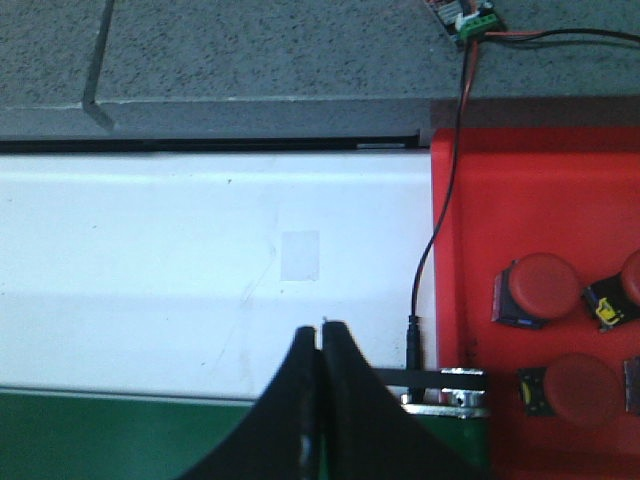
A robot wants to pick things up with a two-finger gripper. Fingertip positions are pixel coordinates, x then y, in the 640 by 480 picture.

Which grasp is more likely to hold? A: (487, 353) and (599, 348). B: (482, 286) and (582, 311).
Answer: B

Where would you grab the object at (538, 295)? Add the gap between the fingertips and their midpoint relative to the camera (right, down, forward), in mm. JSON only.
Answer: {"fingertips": [[499, 253], [566, 336]], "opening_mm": 61, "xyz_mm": [132, 40, 304]}

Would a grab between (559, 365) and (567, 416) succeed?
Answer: No

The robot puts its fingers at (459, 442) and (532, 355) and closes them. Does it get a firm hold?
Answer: No

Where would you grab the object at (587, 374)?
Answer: [[556, 337], [570, 446]]

